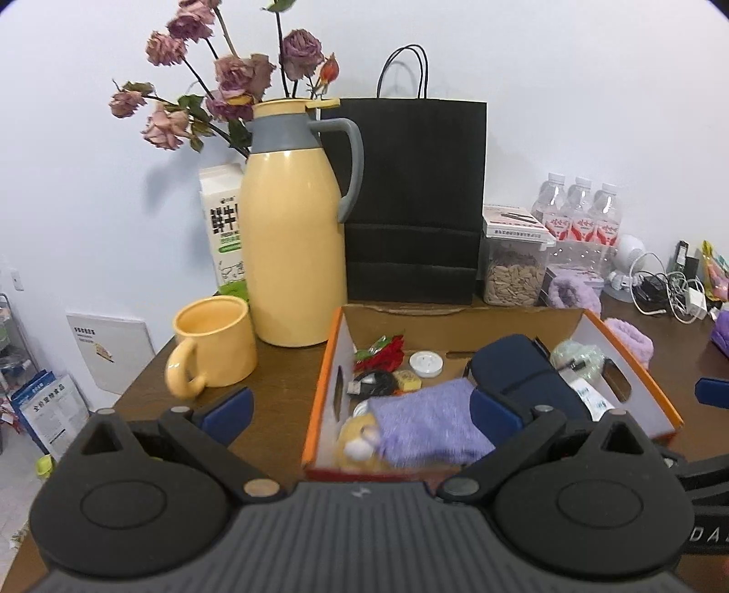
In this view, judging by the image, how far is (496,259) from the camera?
515mm

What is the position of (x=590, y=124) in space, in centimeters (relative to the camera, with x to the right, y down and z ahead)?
(44.3, -35.2, 48.4)

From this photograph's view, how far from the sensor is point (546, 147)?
0.526 m

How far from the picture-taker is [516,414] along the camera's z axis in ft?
0.333

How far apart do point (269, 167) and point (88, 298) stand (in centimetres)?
90.6

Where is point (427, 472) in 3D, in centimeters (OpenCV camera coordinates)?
(4.2, 10.8, 19.9)

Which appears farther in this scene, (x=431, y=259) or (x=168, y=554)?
(x=431, y=259)

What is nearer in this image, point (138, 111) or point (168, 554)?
point (168, 554)

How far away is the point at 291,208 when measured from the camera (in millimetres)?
375

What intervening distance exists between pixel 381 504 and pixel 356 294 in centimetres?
53.0

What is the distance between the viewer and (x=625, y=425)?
2.79 inches

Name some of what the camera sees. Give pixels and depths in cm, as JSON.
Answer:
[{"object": "seed jar", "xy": [512, 273], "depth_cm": 51.5}, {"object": "yellow jug", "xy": [291, 255], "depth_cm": 39.8}, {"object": "milk carton", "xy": [226, 224], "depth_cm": 48.5}, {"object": "pouch", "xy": [515, 370], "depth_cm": 28.3}, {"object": "black paper bag", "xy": [410, 200], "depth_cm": 50.7}, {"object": "yellow mug", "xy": [213, 342], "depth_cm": 34.9}]

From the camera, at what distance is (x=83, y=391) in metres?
1.067

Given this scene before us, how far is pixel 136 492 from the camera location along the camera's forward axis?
0.158 ft

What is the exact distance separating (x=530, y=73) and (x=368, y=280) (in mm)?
498

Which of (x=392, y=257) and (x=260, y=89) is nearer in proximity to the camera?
(x=260, y=89)

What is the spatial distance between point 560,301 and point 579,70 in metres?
0.459

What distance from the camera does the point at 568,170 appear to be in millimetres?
538
